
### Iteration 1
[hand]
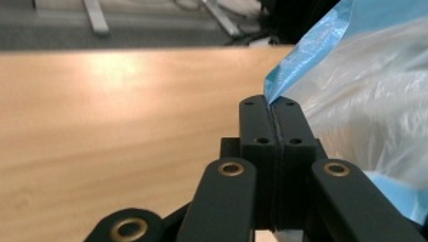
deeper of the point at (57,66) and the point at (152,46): The point at (152,46).
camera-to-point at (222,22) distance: 77.4 inches.
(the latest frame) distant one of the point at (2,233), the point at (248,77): The point at (248,77).

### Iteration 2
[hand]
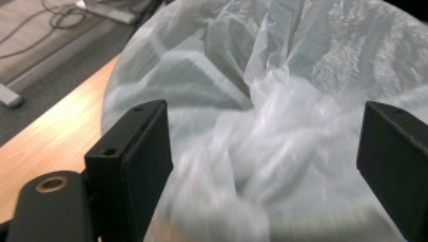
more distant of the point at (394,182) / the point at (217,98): The point at (217,98).
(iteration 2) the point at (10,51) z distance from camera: 74.5 inches.
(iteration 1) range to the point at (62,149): 11.8 inches.
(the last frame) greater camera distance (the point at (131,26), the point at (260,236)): The point at (131,26).
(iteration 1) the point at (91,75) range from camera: 15.1 inches.
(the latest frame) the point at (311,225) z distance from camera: 4.9 inches.
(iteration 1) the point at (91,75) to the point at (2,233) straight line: 7.9 inches.
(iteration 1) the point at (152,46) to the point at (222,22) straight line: 21.8 inches.
